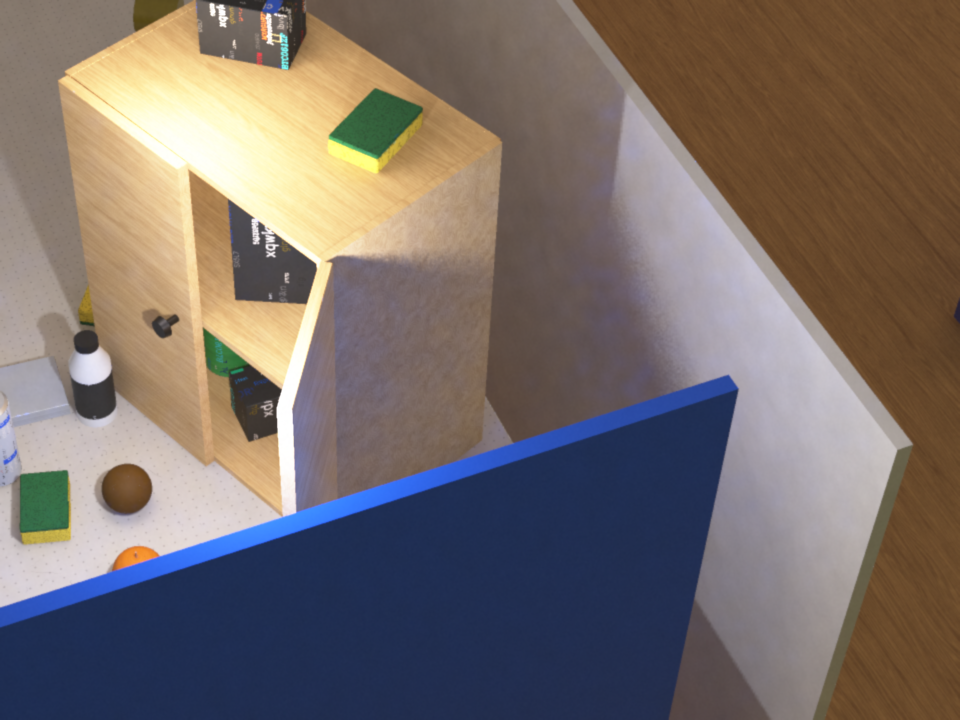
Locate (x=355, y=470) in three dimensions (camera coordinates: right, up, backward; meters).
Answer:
(-0.147, -0.130, -2.288)

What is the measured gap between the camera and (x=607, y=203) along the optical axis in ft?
8.537

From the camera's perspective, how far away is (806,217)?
3.816 metres

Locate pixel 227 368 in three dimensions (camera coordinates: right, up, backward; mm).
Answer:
(-328, -11, -2522)

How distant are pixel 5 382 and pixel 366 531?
2.989 feet

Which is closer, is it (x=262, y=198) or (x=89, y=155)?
(x=262, y=198)

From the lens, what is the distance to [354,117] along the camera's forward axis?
2.105m

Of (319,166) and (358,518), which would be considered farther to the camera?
(319,166)

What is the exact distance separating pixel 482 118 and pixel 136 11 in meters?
0.625

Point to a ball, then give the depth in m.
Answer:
[126, 488], 2.352 m

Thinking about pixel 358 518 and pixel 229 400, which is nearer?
pixel 358 518

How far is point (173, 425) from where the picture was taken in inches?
96.52

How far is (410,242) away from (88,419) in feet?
1.983

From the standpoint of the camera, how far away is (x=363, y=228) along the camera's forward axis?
79.76 inches

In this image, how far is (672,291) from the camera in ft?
8.159

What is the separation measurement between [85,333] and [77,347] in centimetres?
2.2

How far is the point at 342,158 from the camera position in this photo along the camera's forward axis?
2095 mm

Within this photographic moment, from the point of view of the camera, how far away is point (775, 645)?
2.500m
